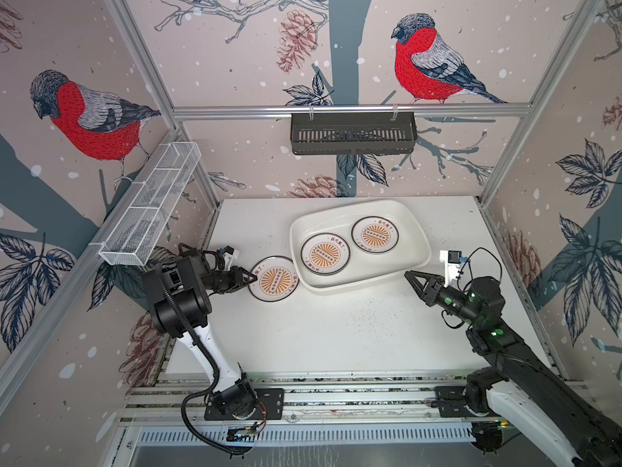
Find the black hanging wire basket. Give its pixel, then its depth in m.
(311, 133), 0.954 m
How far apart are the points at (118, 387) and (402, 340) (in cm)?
77.9
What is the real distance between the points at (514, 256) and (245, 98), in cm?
112.3
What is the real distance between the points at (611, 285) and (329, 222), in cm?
81.9
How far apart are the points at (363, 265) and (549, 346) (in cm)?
63.4
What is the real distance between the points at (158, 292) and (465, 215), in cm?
111.1
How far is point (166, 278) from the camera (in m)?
0.580
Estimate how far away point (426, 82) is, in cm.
90.6
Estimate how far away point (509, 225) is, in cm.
109.6
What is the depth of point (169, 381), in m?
0.818
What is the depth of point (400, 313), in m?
0.910
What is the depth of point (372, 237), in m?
1.084
